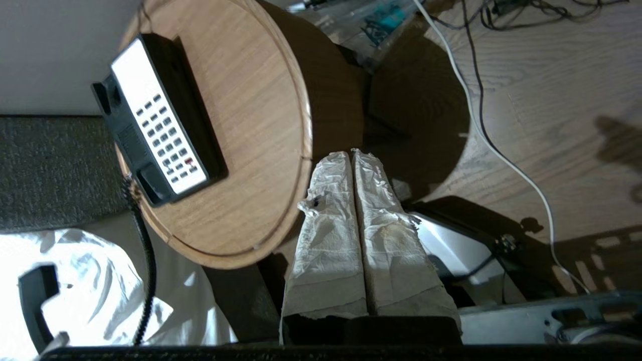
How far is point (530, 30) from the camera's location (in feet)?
2.371

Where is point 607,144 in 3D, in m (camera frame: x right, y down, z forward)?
(0.609, -0.078, 0.680)

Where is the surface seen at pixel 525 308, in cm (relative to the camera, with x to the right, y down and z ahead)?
(26.8, 16.8, 41.9)

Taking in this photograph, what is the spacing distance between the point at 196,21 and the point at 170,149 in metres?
0.165

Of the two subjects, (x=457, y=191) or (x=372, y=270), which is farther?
(x=457, y=191)

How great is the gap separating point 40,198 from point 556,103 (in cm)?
113.4

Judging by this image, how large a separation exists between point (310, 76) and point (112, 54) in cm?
50.3

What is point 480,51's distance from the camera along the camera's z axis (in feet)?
2.614

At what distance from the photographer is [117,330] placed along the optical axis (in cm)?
71.6

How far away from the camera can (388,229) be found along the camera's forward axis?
8.8cm

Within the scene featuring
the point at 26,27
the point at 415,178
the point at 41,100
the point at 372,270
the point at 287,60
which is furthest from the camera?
the point at 415,178

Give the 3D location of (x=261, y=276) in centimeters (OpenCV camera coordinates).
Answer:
(-20.5, 32.4, 109.3)

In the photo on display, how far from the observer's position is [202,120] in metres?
0.440

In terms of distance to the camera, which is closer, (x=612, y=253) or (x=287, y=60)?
(x=287, y=60)

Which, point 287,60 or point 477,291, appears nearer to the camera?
point 287,60

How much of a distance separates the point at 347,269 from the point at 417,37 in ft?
3.137

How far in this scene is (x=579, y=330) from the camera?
1.222 ft

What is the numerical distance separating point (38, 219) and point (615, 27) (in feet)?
4.021

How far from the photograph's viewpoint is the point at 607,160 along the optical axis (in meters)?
0.684

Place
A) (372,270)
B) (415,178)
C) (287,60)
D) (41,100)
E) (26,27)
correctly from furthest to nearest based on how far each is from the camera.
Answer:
(415,178) → (41,100) → (26,27) → (287,60) → (372,270)

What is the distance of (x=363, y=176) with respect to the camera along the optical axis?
105 mm

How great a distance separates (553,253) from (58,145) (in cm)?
118.9

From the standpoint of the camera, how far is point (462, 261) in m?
0.653
